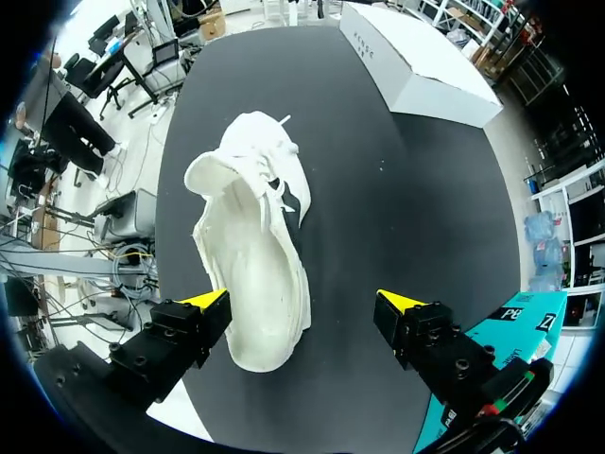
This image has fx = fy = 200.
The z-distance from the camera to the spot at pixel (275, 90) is 29.9cm.
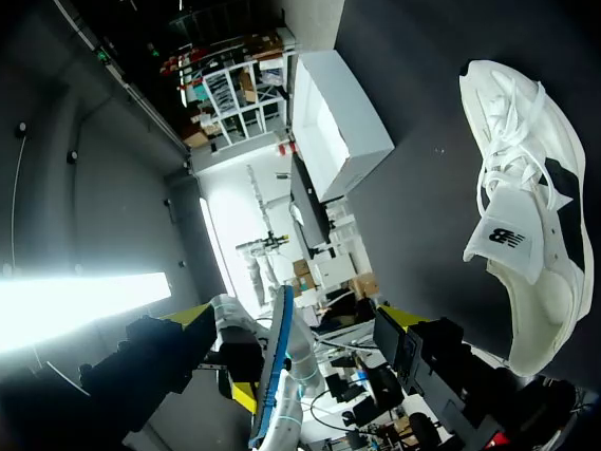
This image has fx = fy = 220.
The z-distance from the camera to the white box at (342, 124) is 38.2cm.
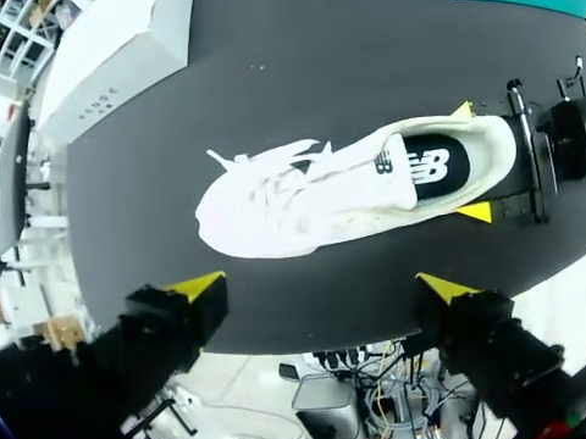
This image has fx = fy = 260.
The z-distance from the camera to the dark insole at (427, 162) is 20.5cm.
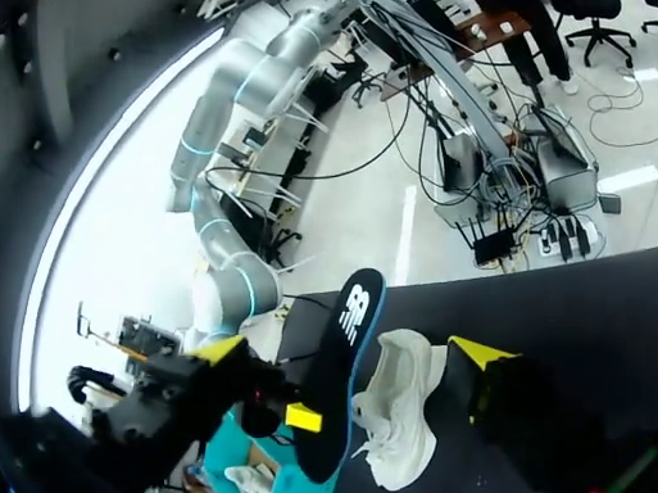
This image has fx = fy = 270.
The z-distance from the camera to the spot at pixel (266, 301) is 49.8cm.
